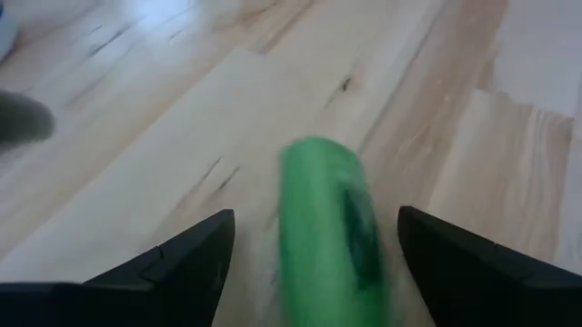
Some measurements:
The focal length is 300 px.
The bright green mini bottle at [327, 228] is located 2.4 cm from the end effector's fingertips.
